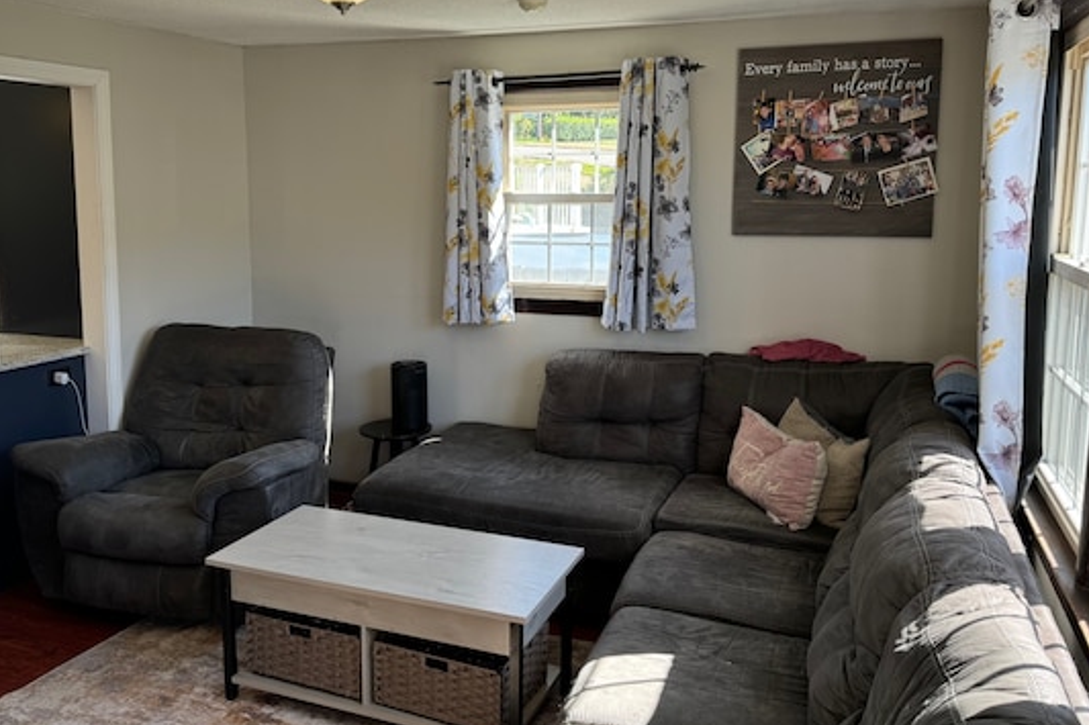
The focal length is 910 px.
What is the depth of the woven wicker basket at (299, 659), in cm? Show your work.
Edges: (238, 639), (360, 664)
Physical span ≈ 37.7 cm
Span in pixels = √((360 − 238)² + (664 − 639)²) = 125 px
Depth = focal length × physical span / span in pixels = 910 × 37.7 / 125 = 274.5 cm
